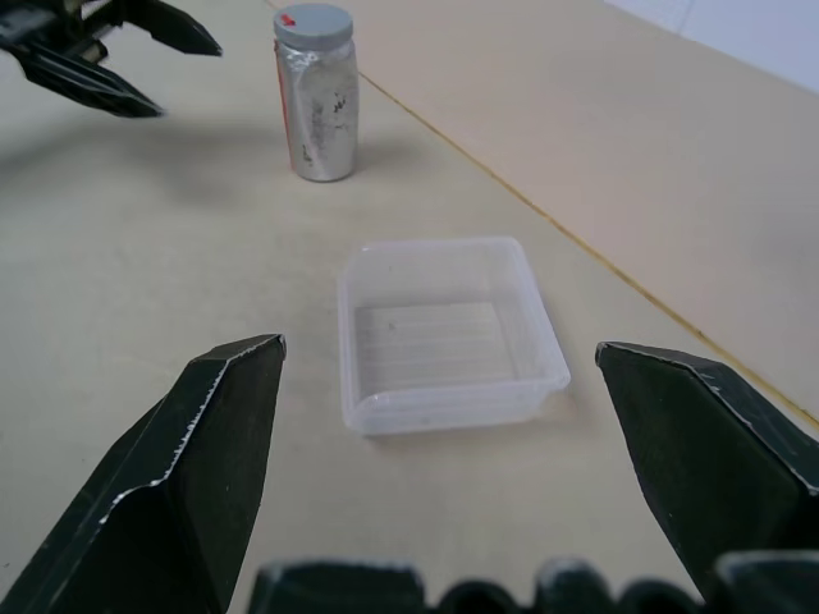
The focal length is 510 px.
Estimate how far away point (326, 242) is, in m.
0.34
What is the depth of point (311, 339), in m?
0.28
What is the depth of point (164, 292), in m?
0.30
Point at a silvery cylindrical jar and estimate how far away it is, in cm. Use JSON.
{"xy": [314, 32], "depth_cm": 30.8}
